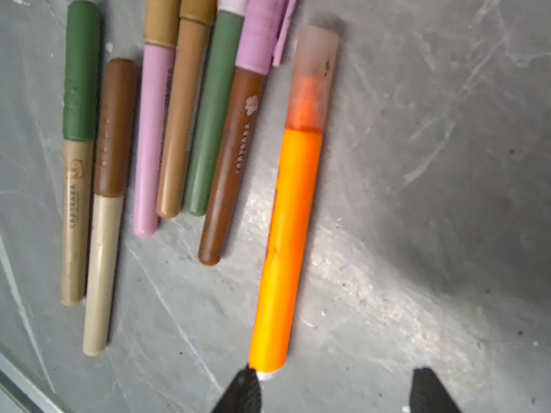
Which way is the orange pen at (291, 227) from the gripper, left or right?
A) left B) right
=> A
How long is a straight line from the fingertips to the translucent cap at (316, 77)?
A) 3.7 inches B) 14.0 inches C) 27.3 inches D) 7.2 inches
=> A
From this vantage point, how far off is the orange pen at (291, 227)?
A) 5.7 inches B) 11.1 inches
=> A
